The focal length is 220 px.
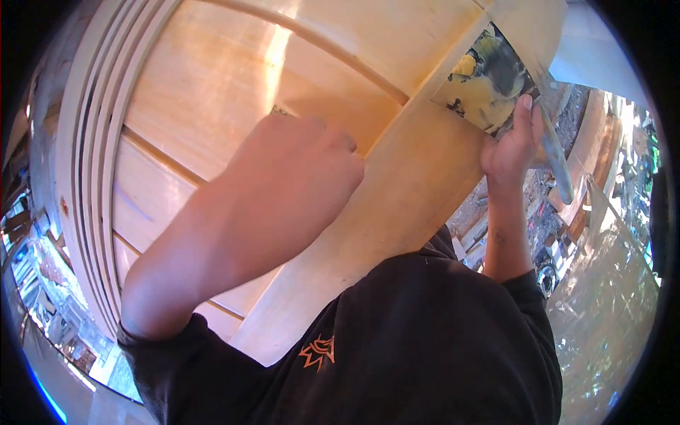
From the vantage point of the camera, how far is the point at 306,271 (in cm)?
29.2

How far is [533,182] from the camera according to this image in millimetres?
1346

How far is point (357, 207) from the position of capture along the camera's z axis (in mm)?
248

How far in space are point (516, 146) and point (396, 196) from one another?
15.0cm

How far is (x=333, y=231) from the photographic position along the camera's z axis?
0.861ft

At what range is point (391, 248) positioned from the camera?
0.276 m

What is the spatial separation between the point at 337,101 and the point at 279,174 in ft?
0.494

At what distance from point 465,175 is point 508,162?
0.231 feet

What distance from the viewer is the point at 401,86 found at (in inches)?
7.77

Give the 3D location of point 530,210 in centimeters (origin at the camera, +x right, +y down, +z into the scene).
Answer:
(187.4, -10.1, 144.9)

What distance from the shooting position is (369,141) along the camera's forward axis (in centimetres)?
22.6

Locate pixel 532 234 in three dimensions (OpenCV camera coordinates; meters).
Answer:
(2.066, 0.138, 1.564)

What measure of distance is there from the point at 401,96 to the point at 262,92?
15.0cm

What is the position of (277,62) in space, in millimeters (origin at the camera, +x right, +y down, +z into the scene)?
(-60, -166, 179)

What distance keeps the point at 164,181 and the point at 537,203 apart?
2.507m

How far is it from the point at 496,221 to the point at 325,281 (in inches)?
9.71

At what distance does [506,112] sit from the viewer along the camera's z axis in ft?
0.513

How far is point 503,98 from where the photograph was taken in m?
0.147
